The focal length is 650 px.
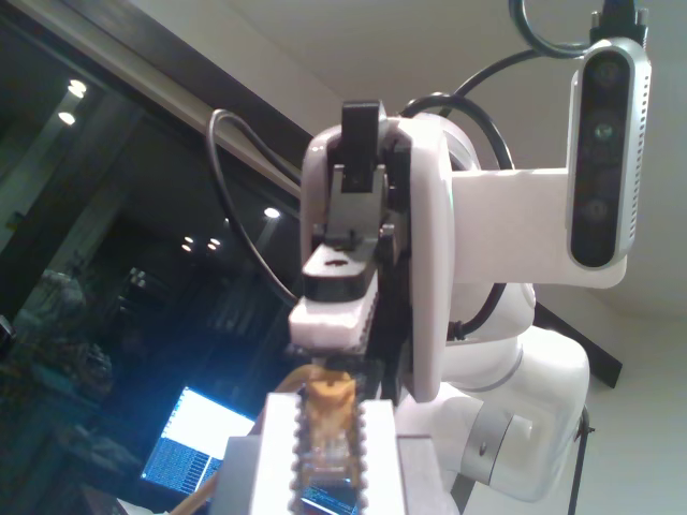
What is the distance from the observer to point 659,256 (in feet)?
8.227

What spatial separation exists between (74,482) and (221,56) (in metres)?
1.856

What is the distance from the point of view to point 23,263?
2693 mm

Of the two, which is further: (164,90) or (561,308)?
(561,308)

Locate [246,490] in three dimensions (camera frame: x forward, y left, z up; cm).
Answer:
(10.9, 1.6, -3.8)

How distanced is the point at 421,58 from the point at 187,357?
1732 mm

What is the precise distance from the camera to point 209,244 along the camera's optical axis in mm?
3073

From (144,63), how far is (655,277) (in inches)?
81.54

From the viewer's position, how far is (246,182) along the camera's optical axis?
2.735 meters

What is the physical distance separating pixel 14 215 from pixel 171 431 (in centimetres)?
110.3

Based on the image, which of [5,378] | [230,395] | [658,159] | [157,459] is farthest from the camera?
[230,395]

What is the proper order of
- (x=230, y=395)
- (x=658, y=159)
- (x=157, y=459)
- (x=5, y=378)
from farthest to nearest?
1. (x=230, y=395)
2. (x=5, y=378)
3. (x=157, y=459)
4. (x=658, y=159)

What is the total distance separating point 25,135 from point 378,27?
62.57 inches

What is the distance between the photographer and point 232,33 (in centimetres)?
208.2

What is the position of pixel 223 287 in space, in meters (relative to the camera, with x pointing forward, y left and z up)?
(3.099, 0.572, -0.115)

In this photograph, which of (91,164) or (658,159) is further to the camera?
(91,164)

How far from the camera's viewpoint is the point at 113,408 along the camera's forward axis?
111.76 inches

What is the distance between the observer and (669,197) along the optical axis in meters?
2.175

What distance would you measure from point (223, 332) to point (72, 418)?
73.2 centimetres

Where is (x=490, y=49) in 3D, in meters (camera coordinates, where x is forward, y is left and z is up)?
(1.896, -0.418, 0.612)

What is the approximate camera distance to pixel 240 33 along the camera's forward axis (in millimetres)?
2097

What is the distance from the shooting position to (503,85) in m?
1.990

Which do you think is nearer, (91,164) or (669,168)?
(669,168)
